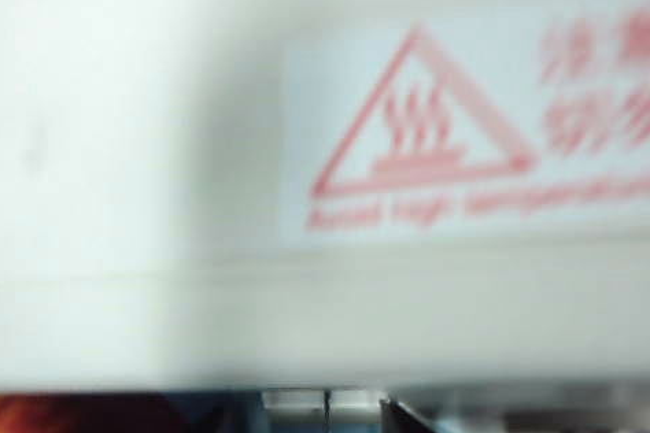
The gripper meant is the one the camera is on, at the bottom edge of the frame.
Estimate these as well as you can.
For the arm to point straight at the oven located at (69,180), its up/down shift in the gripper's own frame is 5.8 cm up.
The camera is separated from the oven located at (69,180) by 7.8 cm.
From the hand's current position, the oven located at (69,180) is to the left.
